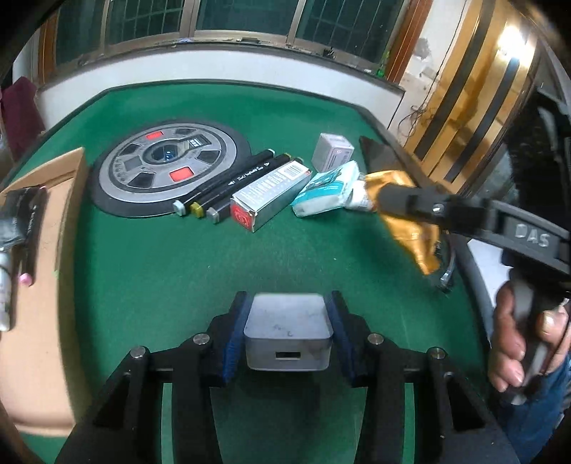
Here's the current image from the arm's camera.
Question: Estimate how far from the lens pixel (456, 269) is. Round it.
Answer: around 23 centimeters

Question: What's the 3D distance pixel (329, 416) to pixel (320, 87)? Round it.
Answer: around 132 centimeters

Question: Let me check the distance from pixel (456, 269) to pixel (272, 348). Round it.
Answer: around 28 centimeters

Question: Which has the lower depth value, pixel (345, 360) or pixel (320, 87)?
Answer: pixel (345, 360)

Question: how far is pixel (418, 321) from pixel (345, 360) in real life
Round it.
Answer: around 15 centimeters

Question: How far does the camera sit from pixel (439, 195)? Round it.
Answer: around 10 centimeters

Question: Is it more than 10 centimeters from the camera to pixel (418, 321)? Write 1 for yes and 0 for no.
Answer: 1

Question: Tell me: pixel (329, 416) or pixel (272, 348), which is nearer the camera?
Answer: pixel (272, 348)

